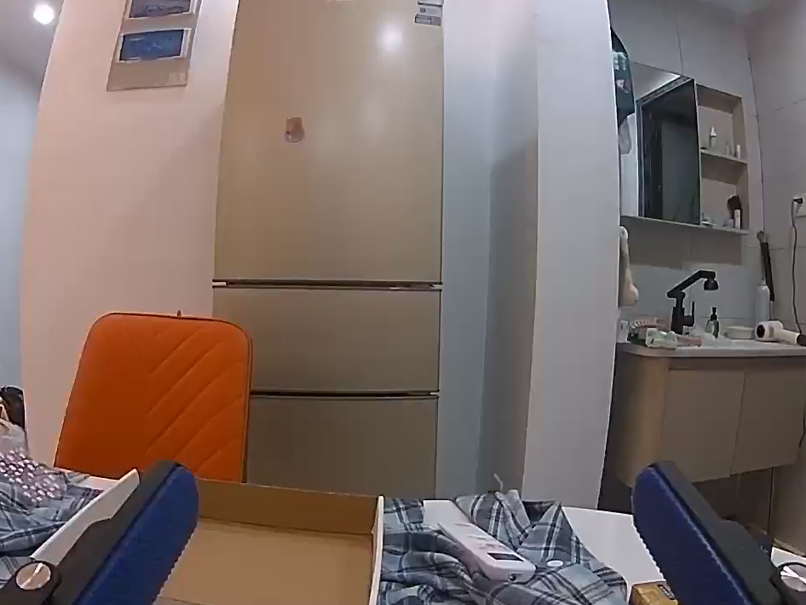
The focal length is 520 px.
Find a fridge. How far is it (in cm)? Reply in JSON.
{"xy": [333, 112], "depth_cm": 114.8}
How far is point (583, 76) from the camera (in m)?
1.299
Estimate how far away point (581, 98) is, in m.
1.301
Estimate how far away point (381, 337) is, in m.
1.187
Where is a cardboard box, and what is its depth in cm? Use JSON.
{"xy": [277, 573], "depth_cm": 36.9}
